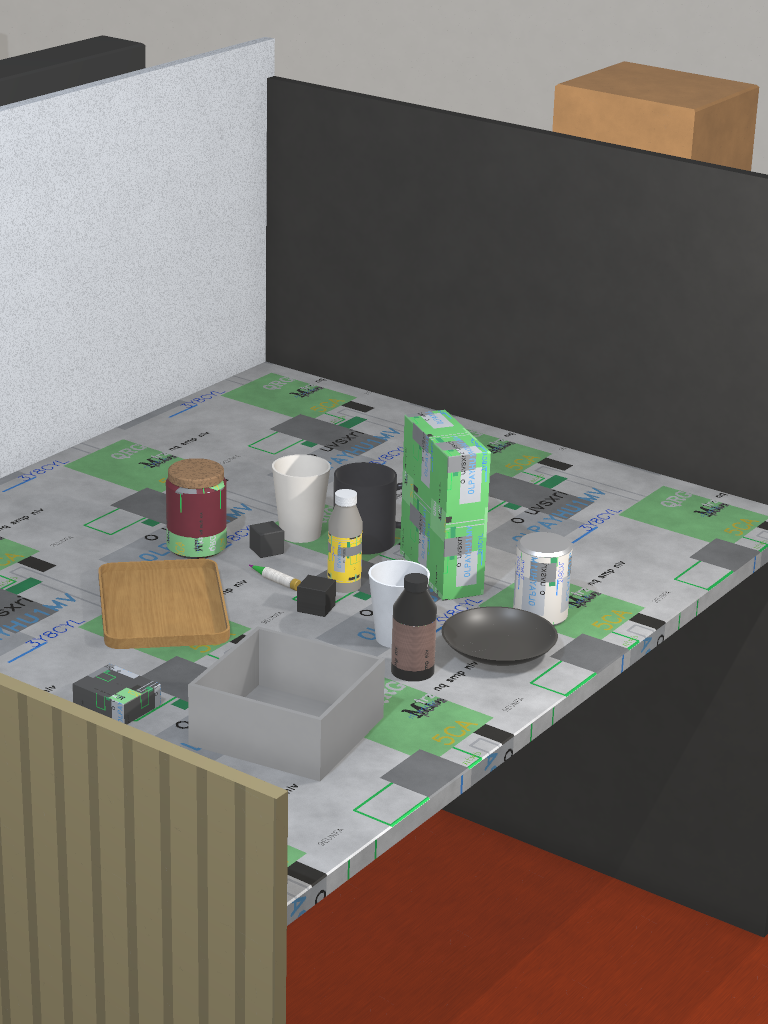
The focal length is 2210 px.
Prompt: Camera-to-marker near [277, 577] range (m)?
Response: 3.05

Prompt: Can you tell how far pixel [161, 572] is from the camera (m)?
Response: 3.08

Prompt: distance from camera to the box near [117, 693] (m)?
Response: 2.71

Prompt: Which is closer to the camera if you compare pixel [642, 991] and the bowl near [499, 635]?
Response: bowl near [499, 635]

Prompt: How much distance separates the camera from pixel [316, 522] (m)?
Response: 3.18

